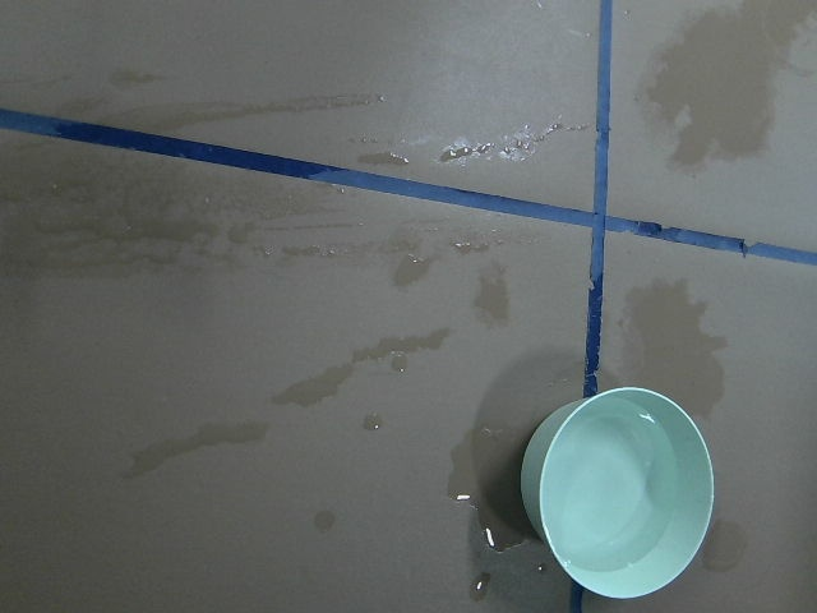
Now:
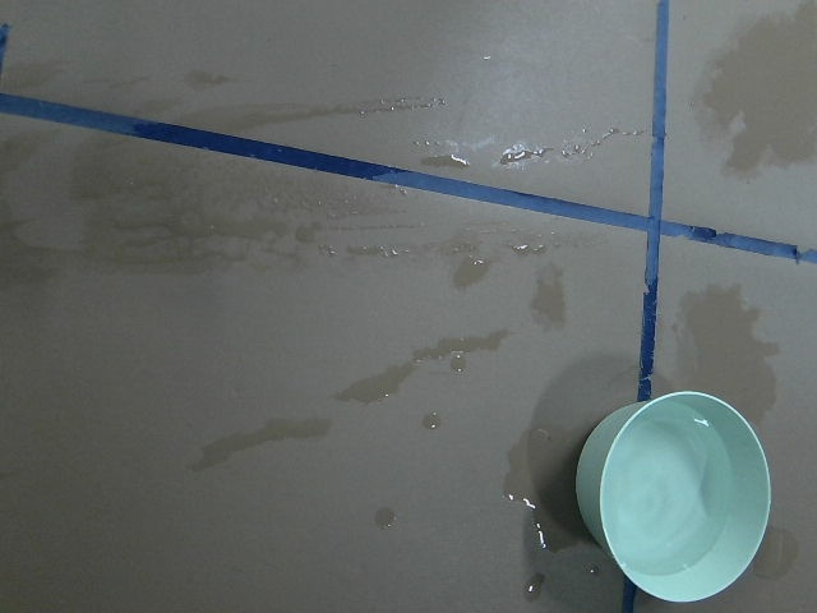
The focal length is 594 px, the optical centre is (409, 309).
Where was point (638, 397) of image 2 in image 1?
[584, 394]
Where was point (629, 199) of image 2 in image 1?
[574, 195]
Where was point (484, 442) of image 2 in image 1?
[427, 442]
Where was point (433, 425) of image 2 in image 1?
[374, 427]
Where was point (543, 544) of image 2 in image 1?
[490, 543]
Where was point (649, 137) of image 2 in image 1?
[593, 132]
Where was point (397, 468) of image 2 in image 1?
[337, 470]
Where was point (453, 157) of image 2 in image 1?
[393, 155]
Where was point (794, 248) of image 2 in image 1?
[741, 241]
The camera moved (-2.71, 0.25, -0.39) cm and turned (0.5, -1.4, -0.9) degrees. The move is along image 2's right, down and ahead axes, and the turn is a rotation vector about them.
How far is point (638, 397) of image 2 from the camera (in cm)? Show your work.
Match in image 1: (584, 394)
Lens distortion: small
With the camera's turn undone = (584, 394) rotated by (-0.5, 1.4, 0.9) degrees = (599, 403)
Disparity in x = 599 - 638 = -39 px
Pixels from centre = 599 - 409 = 190 px
Depth = (focal length × move right - pixels from centre × move ahead) / disparity = (594 × (-2.71) - 190 × (-0.39)) / (-39) = (-1609.74 - (-74.1)) / (-39) = -1535.64 / (-39) = 39.4 cm
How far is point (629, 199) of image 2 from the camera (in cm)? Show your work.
Match in image 1: (574, 195)
Lens distortion: small
With the camera's turn undone = (574, 195) rotated by (-0.5, 1.4, 0.9) degrees = (591, 202)
Disparity in x = 591 - 629 = -38 px
Pixels from centre = 591 - 409 = 182 px
Depth = (focal length × move right - pixels from centre × move ahead) / disparity = (594 × (-2.71) - 182 × (-0.39)) / (-38) = (-1609.74 - (-70.98)) / (-38) = -1538.76 / (-38) = 40.5 cm
